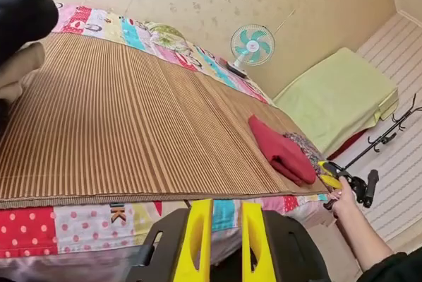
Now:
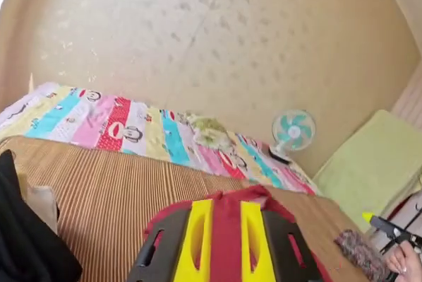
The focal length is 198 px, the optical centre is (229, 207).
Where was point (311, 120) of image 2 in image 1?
[270, 37]
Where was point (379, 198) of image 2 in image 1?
[333, 124]
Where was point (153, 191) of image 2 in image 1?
[110, 58]
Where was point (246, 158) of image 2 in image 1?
[202, 62]
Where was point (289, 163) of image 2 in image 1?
[245, 77]
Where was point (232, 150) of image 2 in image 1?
[188, 53]
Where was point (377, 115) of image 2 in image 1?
[340, 52]
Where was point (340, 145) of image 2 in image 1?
[299, 73]
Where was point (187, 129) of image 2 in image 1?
[145, 32]
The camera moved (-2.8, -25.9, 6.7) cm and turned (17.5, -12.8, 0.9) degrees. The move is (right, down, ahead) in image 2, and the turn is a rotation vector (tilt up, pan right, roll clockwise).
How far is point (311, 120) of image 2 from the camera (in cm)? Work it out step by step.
Match in image 1: (270, 37)
Lens distortion: too large to triangulate
Depth by eye ~ 141.5 cm
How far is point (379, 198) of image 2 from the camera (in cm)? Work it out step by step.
Match in image 1: (333, 124)
Lens distortion: too large to triangulate
Depth by eye ~ 173.3 cm
